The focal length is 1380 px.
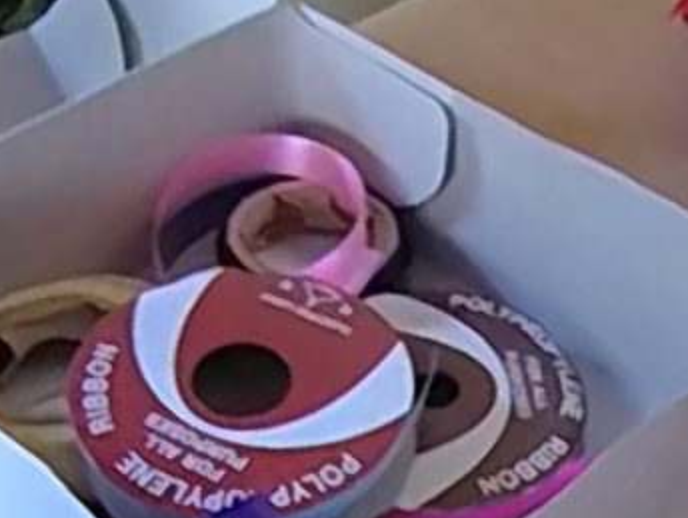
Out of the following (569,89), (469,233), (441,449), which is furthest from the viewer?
(569,89)

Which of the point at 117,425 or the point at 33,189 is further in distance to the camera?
the point at 33,189

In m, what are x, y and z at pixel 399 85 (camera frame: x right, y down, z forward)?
(0.019, -0.060, 0.480)

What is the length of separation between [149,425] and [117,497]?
0.073 ft

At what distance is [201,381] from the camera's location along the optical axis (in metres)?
0.408

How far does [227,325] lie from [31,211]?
0.085m

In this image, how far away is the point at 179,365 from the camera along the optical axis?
0.410 metres

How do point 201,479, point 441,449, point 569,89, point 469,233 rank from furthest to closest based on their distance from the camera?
1. point 569,89
2. point 469,233
3. point 441,449
4. point 201,479

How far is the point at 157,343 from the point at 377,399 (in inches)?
2.71

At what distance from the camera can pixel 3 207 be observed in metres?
0.452

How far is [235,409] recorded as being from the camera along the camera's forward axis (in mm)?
402

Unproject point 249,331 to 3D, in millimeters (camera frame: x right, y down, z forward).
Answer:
(-29, 22, 422)

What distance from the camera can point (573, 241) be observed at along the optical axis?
0.446 metres

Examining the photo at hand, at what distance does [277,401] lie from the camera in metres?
0.402

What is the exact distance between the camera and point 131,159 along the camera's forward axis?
488mm

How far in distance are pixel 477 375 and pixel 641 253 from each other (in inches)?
2.61

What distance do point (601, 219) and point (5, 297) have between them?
0.198 meters

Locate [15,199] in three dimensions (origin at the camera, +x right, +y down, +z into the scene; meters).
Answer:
(-0.107, -0.019, 0.453)

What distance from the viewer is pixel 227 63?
49.1 cm

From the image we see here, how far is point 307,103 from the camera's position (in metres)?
0.518

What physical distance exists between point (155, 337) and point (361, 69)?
5.22 inches

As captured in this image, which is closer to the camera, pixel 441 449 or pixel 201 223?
pixel 441 449

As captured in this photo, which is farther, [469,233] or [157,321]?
[469,233]
